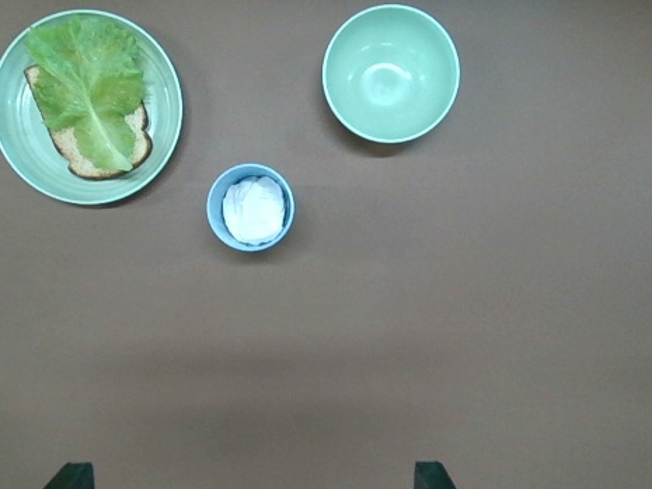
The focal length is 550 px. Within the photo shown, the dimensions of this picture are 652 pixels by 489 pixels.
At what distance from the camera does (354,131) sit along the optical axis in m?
0.544

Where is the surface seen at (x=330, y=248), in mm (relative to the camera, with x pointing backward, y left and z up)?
(-599, -4, -5)

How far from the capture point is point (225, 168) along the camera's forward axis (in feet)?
1.932

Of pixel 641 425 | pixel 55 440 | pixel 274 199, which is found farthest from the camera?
pixel 641 425

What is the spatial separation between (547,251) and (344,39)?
0.316 m

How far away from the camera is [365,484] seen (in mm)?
607

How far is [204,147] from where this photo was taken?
587mm

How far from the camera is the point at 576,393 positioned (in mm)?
622

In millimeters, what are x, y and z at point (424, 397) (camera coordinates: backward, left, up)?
(-610, -110, -172)

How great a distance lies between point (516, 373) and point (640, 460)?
0.584ft

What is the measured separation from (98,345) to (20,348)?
8.8 centimetres

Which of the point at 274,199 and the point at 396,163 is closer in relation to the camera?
the point at 274,199

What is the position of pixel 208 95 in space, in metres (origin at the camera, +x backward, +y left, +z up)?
(-0.586, 0.127, 0.160)

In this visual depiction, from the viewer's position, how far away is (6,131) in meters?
0.549

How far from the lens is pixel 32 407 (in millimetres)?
579

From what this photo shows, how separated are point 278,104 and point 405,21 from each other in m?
0.153

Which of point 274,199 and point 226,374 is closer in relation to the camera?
point 274,199

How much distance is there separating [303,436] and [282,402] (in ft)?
0.149

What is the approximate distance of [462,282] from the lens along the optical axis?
0.609 m

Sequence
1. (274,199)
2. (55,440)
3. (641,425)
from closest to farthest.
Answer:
(274,199)
(55,440)
(641,425)

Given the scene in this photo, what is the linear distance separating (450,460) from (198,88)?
0.499 m

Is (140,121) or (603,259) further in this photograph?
(603,259)

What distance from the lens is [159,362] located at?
23.13 inches
